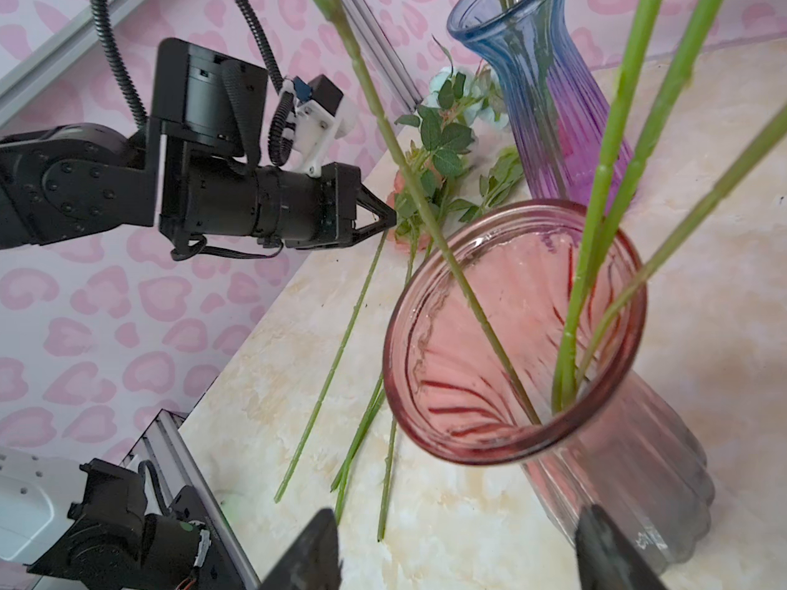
Is nudging the purple vase located at (556, 103) to the left in the camera frame the way to close the gap between it and the gripper?
yes
To get the purple vase located at (556, 103) closer to the gripper, should someone slide it right or left in the camera image?
left
If the pink vase located at (652, 480) were reflected across the gripper in the camera view, which side of the gripper would it end up on, right or left?
left
Taking image rows numbered from the bottom, is the row of the pink vase located at (652, 480) minus the row of the purple vase located at (556, 103) negative or positive?
negative
Trimming one side off the image so that the pink vase located at (652, 480) stays in, which side goes, the right or left?
left
